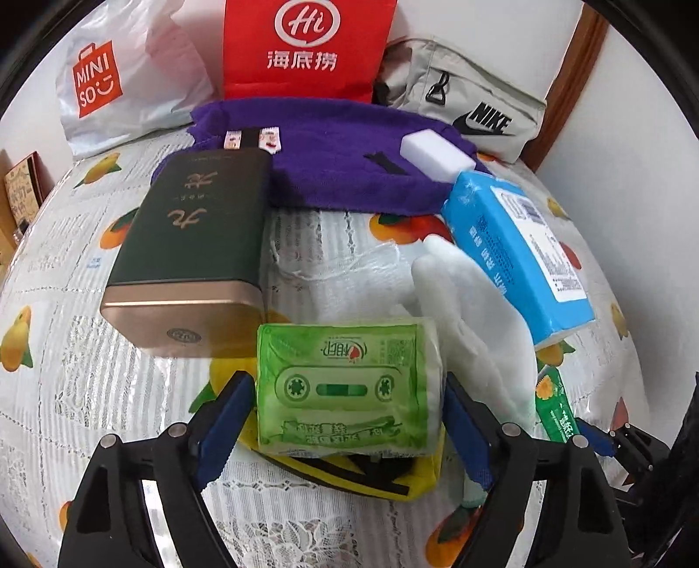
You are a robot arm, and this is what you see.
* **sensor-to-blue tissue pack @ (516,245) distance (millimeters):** 160
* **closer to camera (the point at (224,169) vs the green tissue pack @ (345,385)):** green tissue pack @ (345,385)
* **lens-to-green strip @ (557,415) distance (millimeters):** 155
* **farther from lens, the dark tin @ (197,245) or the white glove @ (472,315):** white glove
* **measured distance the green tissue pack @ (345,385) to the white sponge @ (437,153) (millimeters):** 275
